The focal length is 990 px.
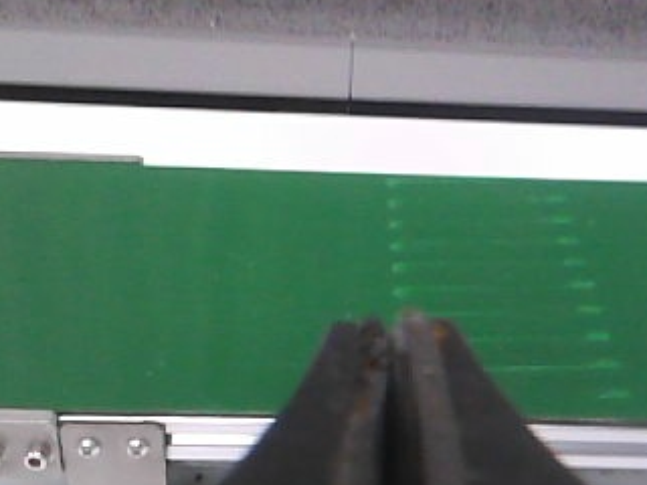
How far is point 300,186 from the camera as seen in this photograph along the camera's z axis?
17.46 inches

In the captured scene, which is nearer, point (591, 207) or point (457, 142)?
point (591, 207)

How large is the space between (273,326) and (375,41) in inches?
10.90

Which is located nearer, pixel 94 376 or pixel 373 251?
pixel 94 376

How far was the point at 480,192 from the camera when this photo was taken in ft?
1.46

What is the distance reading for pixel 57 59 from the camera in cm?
61.8

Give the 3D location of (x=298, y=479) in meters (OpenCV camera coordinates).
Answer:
(-0.002, 0.019, 0.083)

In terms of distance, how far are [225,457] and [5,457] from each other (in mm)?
71

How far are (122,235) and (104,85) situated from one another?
9.63 inches

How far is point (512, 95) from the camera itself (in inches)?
24.60

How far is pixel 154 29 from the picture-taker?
0.60 m

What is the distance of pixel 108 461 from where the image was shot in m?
0.34

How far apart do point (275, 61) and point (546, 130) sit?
177 millimetres

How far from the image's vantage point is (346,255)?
0.41m

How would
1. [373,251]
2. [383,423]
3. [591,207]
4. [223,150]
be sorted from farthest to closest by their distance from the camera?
[223,150] > [591,207] > [373,251] > [383,423]

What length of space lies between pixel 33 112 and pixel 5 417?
325 millimetres

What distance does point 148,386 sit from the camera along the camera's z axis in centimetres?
34.7

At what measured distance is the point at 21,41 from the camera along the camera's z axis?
60.9 centimetres

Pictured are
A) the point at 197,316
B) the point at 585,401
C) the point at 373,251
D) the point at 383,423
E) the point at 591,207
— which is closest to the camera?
the point at 383,423

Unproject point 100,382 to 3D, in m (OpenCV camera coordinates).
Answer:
(-0.075, 0.047, 0.348)

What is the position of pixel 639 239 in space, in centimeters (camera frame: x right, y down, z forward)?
(13.6, -0.1, 41.9)

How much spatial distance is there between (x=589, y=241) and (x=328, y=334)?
0.32 metres

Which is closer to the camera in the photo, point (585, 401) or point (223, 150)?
point (585, 401)
